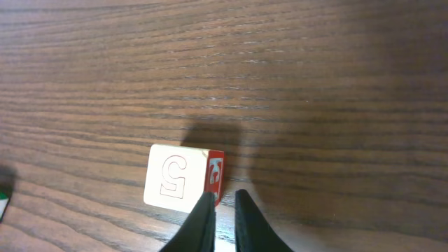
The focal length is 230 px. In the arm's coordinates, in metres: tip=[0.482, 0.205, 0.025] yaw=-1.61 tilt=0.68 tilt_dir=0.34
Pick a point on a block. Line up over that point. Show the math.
Block: pixel (185, 168)
Going straight down, the gripper lands at: (238, 199)
Error right in the image ≈ -0.018 m
Error up in the image ≈ 0.016 m
Image right, in the arm's axes = (cos(yaw), sin(yaw)) = (cos(-1.61), sin(-1.61)) = (-0.039, -0.999)
Image up, in the arm's axes = (-sin(yaw), cos(yaw)) = (0.999, -0.039)
Move = error right * image right + error up * image up = -0.018 * (-0.039, -0.999) + 0.016 * (0.999, -0.039) = (0.017, 0.017) m
New position = tip + move = (0.482, 0.205) + (0.017, 0.017) = (0.499, 0.222) m
Distance to move = sqrt(0.017^2 + 0.017^2) = 0.024 m
Lined up already (within 0.02 m)? 0.024 >= 0.02, so no
